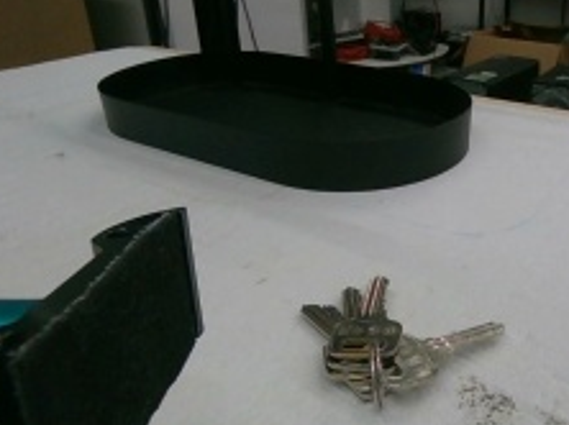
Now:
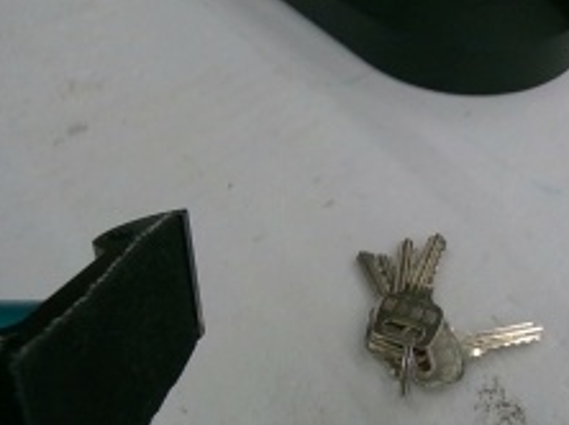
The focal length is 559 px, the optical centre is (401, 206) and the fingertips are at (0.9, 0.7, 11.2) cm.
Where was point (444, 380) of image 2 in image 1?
[418, 377]
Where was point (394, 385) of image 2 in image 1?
[366, 407]
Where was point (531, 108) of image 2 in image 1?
[438, 189]
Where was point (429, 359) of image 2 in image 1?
[398, 365]
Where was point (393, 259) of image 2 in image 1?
[339, 307]
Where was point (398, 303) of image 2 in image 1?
[353, 327]
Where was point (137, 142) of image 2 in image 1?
[46, 270]
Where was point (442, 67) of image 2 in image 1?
[349, 165]
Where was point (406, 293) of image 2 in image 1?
[359, 319]
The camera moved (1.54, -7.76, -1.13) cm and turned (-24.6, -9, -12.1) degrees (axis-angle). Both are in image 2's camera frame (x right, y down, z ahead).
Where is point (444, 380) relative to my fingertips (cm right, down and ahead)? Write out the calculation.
Same point in image 1: (418, 377)
Lens distortion: small
Without the rotation = (418, 377) rotated by (24.6, 9, 12.1) degrees = (495, 143)
Disparity in y = 143 − 380 = -237 px
Pixels from centre = 143 − 206 = -63 px
Depth = (focal length × move down − pixels from centre × move ahead) ÷ disparity = (559 × (-7.76) − (-63) × (-1.13)) ÷ (-237) = (-4337.84 − 71.19) ÷ (-237) = -4409.03 ÷ (-237) = 18.6 cm
Right of the camera = (x − centre x) × depth ÷ focal length = (444 − 401) × 18.6 ÷ 559 = 1.4 cm
Down from the camera = (y − centre y) × depth ÷ focal length = (380 − 206) × 18.6 ÷ 559 = 5.8 cm
Offset = (right, down, depth) − fingertips = (1.4, 5.8, 18.6) − (0.9, 0.7, 11.2) = (0.5, 5.1, 7.4) cm
Would closing now pinch that exact spot? no
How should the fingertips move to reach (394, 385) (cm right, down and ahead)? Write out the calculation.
Same point in image 1: (366, 407)
Lens distortion: small
Without the rotation = (366, 407) rotated by (24.6, 9, 12.1) degrees = (440, 158)
Disparity in y = 158 − 385 = -227 px
Pixels from centre = 158 − 206 = -48 px
Depth = (focal length × move down − pixels from centre × move ahead) ÷ disparity = (559 × (-7.76) − (-48) × (-1.13)) ÷ (-227) = (-4337.84 − 54.24) ÷ (-227) = -4392.08 ÷ (-227) = 19.3 cm
Right of the camera = (x − centre x) × depth ÷ focal length = (394 − 401) × 19.3 ÷ 559 = -0.2 cm
Down from the camera = (y − centre y) × depth ÷ focal length = (385 − 206) × 19.3 ÷ 559 = 6.2 cm
Offset = (right, down, depth) − fingertips = (-0.2, 6.2, 19.3) − (0.9, 0.7, 11.2) = (-1.1, 5.5, 8.1) cm
Would closing now pinch that exact spot? no
